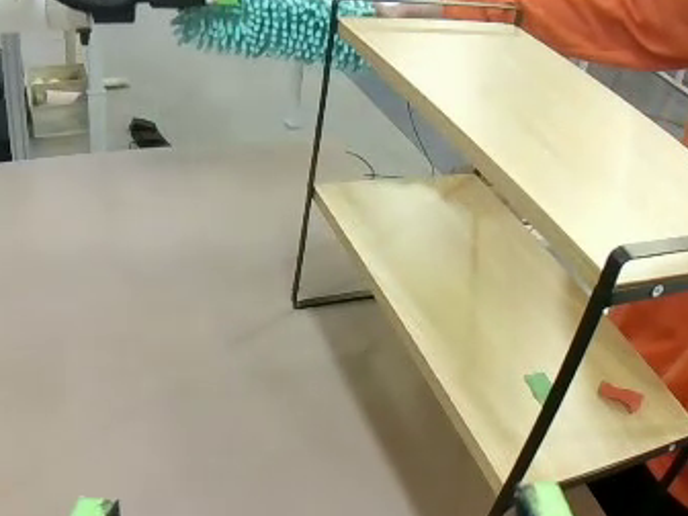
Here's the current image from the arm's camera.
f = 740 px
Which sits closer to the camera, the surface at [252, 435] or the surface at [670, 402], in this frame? the surface at [670, 402]
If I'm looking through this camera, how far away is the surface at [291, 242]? roughly 37.2 inches
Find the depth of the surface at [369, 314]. roughly 33.6 inches
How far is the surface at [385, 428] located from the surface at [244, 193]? roughly 17.5 inches
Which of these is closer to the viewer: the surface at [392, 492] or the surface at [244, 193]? the surface at [392, 492]
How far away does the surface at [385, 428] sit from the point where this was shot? roughly 28.2 inches
